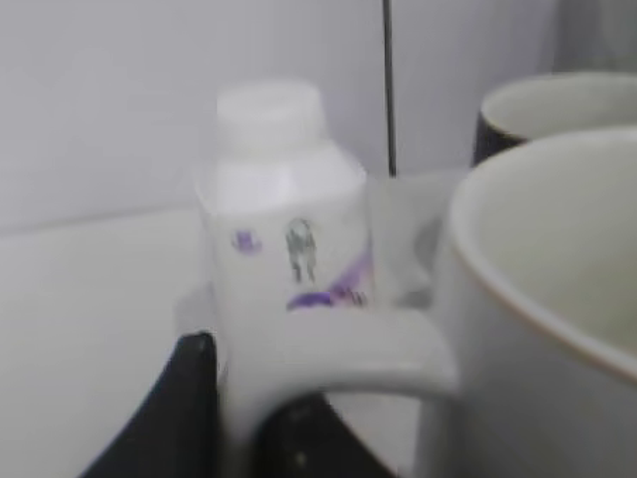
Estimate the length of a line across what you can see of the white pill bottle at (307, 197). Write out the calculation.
Real size ~ 5.4 cm
Edges: (202, 215), (365, 188)
Size in the image = sqrt((365 - 202)**2 + (215 - 188)**2) = 165 px
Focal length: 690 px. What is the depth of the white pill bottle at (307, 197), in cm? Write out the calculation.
Distance from the camera = focal length * real size / size in the image = 690 * 5.4 / 165 = 22.6 cm
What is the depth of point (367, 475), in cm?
7.6
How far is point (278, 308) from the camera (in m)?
0.232
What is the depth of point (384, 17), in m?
0.396
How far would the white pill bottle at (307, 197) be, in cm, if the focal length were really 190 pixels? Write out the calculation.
Distance from the camera = focal length * real size / size in the image = 190 * 5.4 / 165 = 6.2 cm
